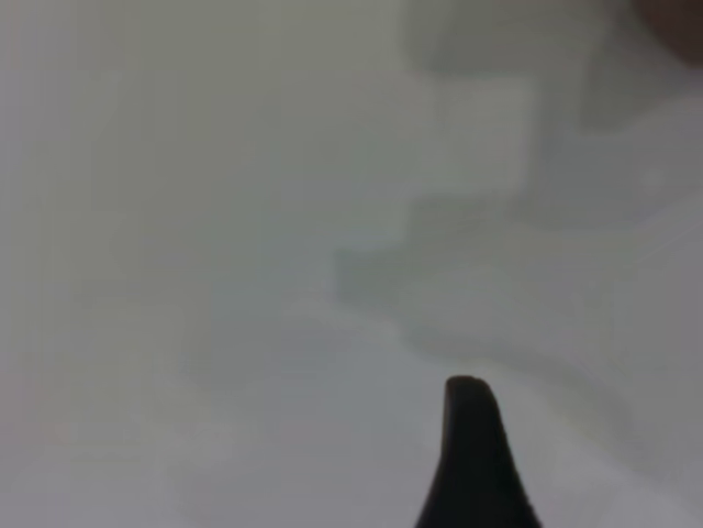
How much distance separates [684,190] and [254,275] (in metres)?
0.146

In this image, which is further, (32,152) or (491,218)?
(32,152)

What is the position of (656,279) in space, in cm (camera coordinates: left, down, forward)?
(-9.2, 0.2, 21.1)

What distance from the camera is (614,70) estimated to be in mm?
195

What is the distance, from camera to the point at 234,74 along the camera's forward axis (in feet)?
0.743

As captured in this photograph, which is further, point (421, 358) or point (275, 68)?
point (421, 358)

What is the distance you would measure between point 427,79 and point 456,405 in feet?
0.417

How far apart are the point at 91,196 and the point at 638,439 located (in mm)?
216

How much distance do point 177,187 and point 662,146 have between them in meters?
0.162

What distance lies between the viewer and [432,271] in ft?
0.754

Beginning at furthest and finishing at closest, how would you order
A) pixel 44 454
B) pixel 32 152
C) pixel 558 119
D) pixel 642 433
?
pixel 44 454
pixel 32 152
pixel 642 433
pixel 558 119

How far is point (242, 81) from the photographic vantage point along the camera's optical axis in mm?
227

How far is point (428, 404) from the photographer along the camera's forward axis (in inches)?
9.75

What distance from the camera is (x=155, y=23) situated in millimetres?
229

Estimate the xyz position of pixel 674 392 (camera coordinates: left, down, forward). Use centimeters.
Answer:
(-10.3, 3.9, 22.2)

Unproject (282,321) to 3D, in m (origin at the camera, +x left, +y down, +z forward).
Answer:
(0.029, 0.019, 0.253)

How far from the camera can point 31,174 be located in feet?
0.859

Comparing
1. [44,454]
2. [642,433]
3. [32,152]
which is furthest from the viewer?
[44,454]

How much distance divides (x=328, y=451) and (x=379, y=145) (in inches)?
4.85

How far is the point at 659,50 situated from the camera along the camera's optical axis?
0.623 ft

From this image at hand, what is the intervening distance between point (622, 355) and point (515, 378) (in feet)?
0.117

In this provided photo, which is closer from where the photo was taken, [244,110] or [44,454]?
[244,110]

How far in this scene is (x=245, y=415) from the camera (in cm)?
27.2
